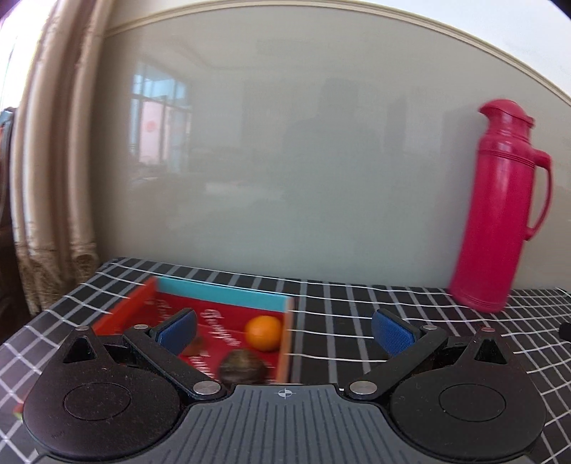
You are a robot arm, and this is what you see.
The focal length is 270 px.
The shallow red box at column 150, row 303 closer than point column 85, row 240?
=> yes
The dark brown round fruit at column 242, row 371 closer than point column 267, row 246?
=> yes
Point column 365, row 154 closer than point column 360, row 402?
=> no
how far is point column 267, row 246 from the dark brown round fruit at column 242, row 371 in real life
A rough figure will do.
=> about 31 cm
